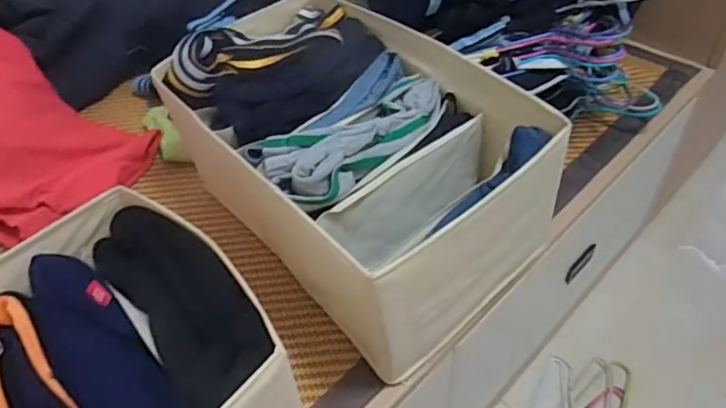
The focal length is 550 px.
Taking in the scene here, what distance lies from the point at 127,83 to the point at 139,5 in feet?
0.438

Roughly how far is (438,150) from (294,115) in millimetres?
171

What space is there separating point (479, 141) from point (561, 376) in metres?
0.504

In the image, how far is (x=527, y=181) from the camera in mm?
487

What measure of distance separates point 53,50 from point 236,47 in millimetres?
399

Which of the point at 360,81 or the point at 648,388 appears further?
the point at 648,388

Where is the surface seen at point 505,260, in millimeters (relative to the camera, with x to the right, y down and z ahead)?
(144, 55, 554)

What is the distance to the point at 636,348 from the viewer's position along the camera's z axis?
1013mm

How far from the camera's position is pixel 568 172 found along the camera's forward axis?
0.741 m

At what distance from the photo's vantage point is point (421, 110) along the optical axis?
0.598 m

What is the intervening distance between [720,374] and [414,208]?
2.091 feet

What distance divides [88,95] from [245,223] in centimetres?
40.3

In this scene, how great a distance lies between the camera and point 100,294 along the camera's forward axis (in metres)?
0.444

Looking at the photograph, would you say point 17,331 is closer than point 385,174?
Yes

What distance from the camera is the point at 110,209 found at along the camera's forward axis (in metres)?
0.502

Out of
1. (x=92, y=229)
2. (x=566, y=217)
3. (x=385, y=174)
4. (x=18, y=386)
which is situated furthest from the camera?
(x=566, y=217)

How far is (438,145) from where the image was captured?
1.891 ft

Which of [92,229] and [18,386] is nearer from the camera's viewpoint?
[18,386]

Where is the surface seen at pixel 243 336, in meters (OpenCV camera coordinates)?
(-0.086, 0.094, 0.400)

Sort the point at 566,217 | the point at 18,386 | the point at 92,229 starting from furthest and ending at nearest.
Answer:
the point at 566,217 → the point at 92,229 → the point at 18,386

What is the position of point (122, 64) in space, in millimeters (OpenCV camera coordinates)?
(-402, -235, 900)

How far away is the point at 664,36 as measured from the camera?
34.91 inches

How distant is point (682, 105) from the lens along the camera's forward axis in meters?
0.855
